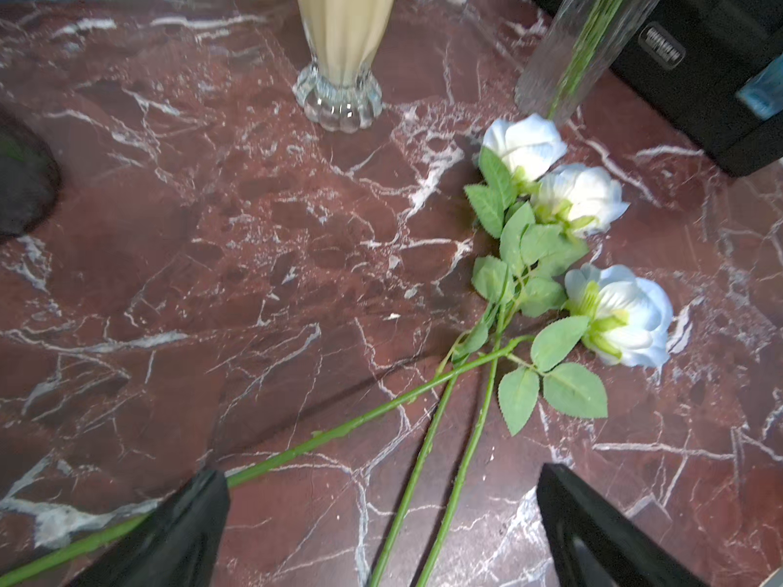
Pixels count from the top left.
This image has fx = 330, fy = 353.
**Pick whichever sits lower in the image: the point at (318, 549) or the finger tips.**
the point at (318, 549)

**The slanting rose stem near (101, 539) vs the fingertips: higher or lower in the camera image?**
lower

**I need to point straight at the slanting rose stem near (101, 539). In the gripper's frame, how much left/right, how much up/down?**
left 6.8 in; down 5.1 in

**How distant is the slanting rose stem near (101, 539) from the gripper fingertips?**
roughly 8.7 in

